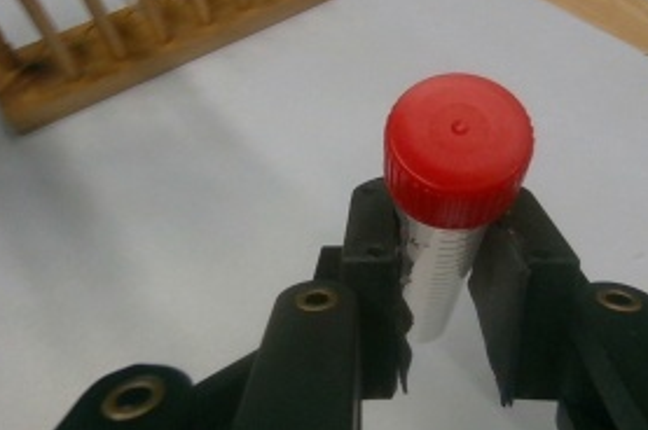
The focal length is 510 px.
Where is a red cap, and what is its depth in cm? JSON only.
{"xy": [459, 129], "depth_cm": 6.8}
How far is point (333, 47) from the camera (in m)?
0.36
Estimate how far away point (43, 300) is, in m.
0.24
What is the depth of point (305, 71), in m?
0.34
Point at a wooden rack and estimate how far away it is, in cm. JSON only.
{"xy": [52, 75], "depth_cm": 32.2}
